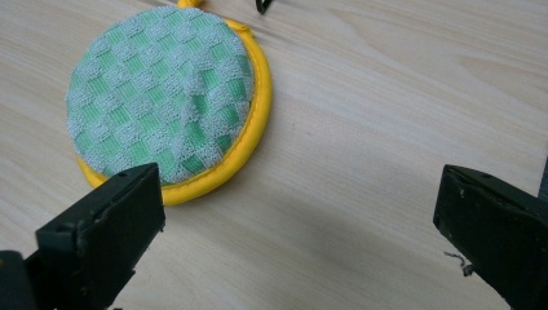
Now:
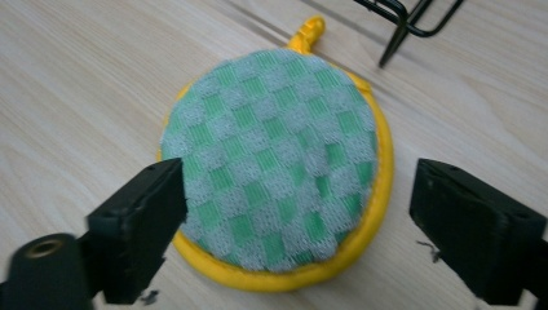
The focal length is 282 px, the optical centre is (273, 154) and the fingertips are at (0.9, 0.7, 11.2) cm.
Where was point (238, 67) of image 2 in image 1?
[125, 26]
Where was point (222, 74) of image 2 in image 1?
[113, 34]
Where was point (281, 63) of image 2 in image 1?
[162, 17]
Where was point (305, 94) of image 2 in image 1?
[183, 37]
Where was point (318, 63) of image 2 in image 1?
[193, 12]
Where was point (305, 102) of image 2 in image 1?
[184, 43]
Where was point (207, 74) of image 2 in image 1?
[99, 36]
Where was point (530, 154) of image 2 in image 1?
[390, 60]
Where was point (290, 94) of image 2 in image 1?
[171, 40]
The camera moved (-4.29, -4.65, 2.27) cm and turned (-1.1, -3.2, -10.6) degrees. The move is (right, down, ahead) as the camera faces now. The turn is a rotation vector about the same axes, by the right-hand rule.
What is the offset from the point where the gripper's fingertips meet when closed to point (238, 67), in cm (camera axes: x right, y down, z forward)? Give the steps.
Match in image 1: (125, 26)
Lens distortion: small
With the camera's turn undone = (125, 26) rotated by (1.1, 3.2, 10.6) degrees = (169, -1)
Parallax in x = 169 - 238 = -69 px
Pixels from centre = 169 - 273 = -104 px
Depth = (focal length * move right - pixels from centre * move ahead) / parallax = (282 * (-4.29) - (-104) * 2.27) / (-69) = (-1209.78 - (-236.08)) / (-69) = -973.7 / (-69) = 14.1 cm
Right of the camera = (x - centre x) * depth / focal length = (238 - 273) * 14.1 / 282 = -1.8 cm
Down from the camera = (y - centre y) * depth / focal length = (67 - 154) * 14.1 / 282 = -4.4 cm
From the fingertips = (right, down, depth) - fingertips = (-1.8, -4.4, 14.1) - (0.9, 0.7, 11.2) = (-2.7, -5.1, 2.9) cm
Would the fingertips close on that exact spot? no
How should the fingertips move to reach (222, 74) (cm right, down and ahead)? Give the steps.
Match in image 1: (113, 34)
Lens distortion: small
With the camera's turn undone = (113, 34) rotated by (1.1, 3.2, 10.6) degrees = (156, 5)
Parallax in y = 5 - 74 = -69 px
Pixels from centre = 5 - 154 = -149 px
Depth = (focal length * move down - pixels from centre * move ahead) / parallax = (282 * (-4.65) - (-149) * 2.27) / (-69) = (-1311.3 - (-338.23)) / (-69) = -973.07 / (-69) = 14.1 cm
Right of the camera = (x - centre x) * depth / focal length = (222 - 273) * 14.1 / 282 = -2.6 cm
Down from the camera = (y - centre y) * depth / focal length = (74 - 154) * 14.1 / 282 = -4.0 cm
From the fingertips = (right, down, depth) - fingertips = (-2.6, -4.0, 14.1) - (0.9, 0.7, 11.2) = (-3.5, -4.7, 2.9) cm
Would the fingertips close on that exact spot? no
